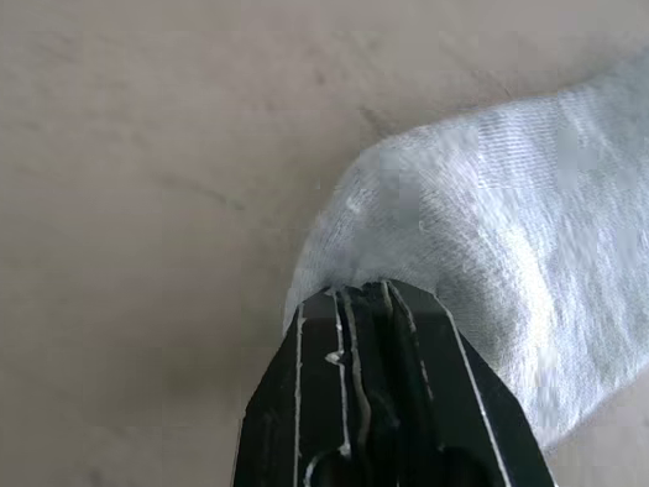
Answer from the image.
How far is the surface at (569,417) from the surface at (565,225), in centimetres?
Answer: approx 4.9 cm
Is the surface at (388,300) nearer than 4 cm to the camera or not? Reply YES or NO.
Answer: NO
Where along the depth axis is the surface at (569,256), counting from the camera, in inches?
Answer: That's 4.9 in.
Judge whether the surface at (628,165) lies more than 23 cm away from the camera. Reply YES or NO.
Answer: NO
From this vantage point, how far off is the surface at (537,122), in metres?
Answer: Depth: 0.124 m.
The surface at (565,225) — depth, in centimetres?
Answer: Approximately 12.4 cm.
